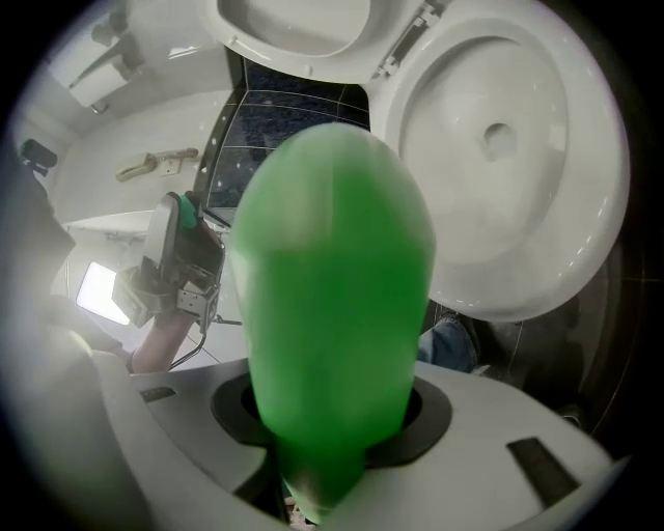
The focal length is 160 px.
Looking at this photo, what's the depth of the spot at (257,167)? Answer in a sentence.
It's 43.5 cm away.

depth check: the spot at (293,285) vs the spot at (209,341), which is farther
Answer in a sentence.
That's the spot at (209,341).

How far back from the lens is the spot at (188,246)? Tell me briefly.
Roughly 16.9 cm.

For this image, determine the depth of the spot at (220,201). Tell me briefly.
Somewhere near 41.3 cm.

